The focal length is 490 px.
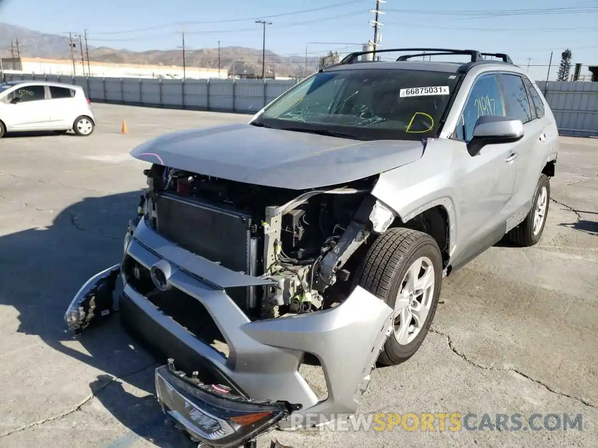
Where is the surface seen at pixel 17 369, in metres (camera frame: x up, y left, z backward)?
(-0.91, 1.76, -3.05)

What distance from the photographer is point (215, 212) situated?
2.83 meters

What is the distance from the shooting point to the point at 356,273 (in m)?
2.76

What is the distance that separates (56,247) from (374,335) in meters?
4.00

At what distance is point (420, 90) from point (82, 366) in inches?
121

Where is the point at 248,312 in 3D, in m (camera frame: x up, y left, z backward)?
(-0.48, 0.27, -2.63)

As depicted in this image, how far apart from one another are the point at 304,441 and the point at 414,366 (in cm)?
101

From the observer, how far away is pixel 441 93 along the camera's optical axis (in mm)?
3668

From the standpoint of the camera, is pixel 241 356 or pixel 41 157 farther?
pixel 41 157

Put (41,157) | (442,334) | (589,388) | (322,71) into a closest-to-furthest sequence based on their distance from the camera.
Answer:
(589,388) → (442,334) → (322,71) → (41,157)

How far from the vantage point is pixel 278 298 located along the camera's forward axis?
8.38 ft

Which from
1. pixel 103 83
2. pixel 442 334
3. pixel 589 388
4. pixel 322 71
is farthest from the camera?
pixel 103 83

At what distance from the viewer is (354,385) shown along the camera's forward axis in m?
2.46

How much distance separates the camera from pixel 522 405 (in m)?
2.83

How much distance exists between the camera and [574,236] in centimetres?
616

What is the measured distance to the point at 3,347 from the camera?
3285mm

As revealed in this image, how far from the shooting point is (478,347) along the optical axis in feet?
11.3

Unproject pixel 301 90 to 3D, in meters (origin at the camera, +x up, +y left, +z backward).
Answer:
(1.25, -0.02, -4.58)

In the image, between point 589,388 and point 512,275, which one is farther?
point 512,275

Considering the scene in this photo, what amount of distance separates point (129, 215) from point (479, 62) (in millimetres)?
4577

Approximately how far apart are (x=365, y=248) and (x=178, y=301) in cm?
122

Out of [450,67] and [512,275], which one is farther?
[512,275]

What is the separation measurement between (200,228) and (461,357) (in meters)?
1.95
